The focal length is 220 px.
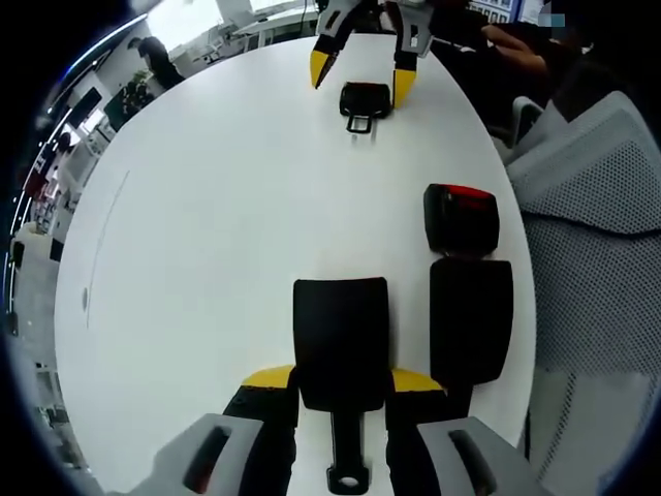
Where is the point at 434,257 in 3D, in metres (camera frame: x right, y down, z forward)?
(0.065, -0.004, 0.140)

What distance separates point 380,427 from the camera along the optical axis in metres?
0.11

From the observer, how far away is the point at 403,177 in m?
0.16

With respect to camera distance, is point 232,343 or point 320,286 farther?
point 232,343

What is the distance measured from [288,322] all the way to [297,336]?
0.117ft

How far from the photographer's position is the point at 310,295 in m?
0.11

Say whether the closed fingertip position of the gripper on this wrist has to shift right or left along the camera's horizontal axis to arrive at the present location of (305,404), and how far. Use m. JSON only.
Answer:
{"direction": "left", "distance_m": 0.022}

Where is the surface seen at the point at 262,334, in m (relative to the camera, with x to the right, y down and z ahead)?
(-0.051, 0.047, 0.136)

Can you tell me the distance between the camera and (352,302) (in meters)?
0.10

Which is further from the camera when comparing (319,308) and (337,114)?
(337,114)

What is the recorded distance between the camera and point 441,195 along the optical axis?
12.1cm

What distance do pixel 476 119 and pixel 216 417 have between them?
329 millimetres

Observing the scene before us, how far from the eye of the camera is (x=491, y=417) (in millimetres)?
102

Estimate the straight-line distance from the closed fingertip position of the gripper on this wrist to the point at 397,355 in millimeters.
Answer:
34

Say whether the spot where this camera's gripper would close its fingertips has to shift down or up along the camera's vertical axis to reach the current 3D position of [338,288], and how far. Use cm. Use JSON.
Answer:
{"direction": "up", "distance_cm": 4.6}

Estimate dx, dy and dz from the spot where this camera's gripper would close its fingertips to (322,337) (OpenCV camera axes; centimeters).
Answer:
(-1.2, -2.3, -1.4)

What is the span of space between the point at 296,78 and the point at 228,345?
1.106ft

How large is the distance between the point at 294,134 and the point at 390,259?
0.15 metres

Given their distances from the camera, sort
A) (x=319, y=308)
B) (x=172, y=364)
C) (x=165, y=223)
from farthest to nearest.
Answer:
(x=165, y=223), (x=172, y=364), (x=319, y=308)

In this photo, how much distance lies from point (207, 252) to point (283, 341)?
0.317ft

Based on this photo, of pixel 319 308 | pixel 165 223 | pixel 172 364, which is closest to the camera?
pixel 319 308

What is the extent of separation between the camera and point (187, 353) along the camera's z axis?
0.14 metres

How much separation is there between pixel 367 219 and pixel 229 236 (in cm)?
10.7

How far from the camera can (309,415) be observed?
0.12 m

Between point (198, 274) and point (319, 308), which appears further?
point (198, 274)

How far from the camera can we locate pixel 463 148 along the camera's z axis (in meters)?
0.17

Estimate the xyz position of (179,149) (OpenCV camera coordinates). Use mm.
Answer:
(-217, -155, 207)
